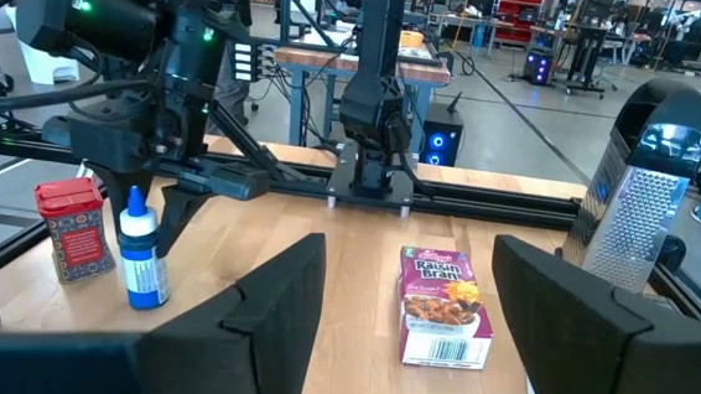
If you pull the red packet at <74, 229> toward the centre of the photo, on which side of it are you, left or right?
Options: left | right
right
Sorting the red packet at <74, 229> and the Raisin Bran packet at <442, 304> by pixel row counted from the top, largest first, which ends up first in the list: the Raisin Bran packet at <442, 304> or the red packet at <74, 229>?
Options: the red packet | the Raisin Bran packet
the Raisin Bran packet
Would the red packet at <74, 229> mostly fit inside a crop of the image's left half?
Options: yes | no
yes
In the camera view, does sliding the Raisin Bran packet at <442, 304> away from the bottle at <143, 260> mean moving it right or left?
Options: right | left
right
